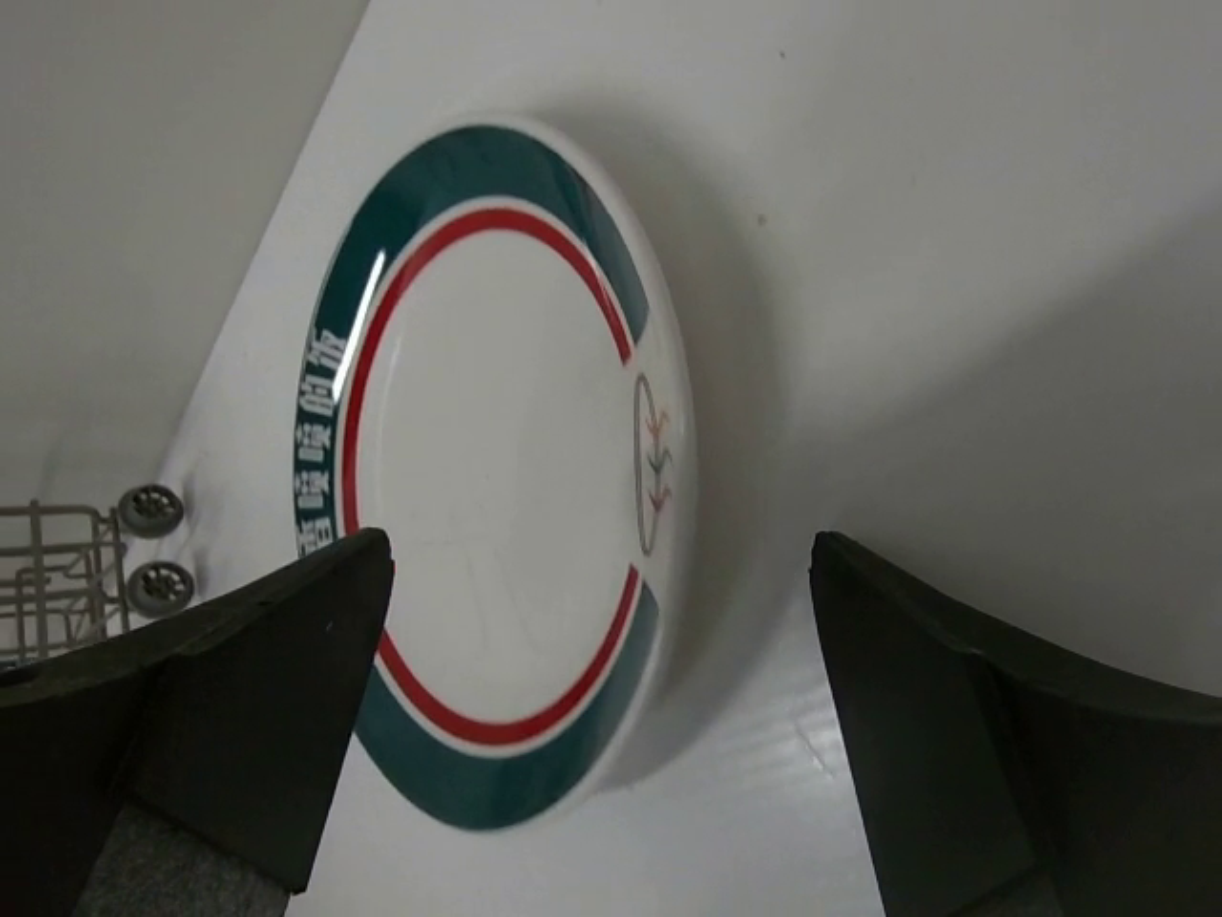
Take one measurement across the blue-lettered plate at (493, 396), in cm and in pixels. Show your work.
Real size ≈ 18.3 cm
Edges: (471, 122), (518, 824)
Size in the image = √((518 - 471)² + (824 - 122)²) = 704 px
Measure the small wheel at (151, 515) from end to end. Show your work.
Real size ≈ 3.3 cm
Edges: (144, 485), (157, 537)
Size in the image = √((157 - 144)² + (537 - 485)²) = 54 px
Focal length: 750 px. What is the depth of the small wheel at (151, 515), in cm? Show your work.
Distance = focal length · real size / size in the image = 750 · 3.3 / 54 = 45.8 cm
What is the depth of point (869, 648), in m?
0.114
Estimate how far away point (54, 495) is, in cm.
47.6
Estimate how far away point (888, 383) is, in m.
0.140
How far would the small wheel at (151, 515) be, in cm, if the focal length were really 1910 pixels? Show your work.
Distance = focal length · real size / size in the image = 1910 · 3.3 / 54 = 116.7 cm
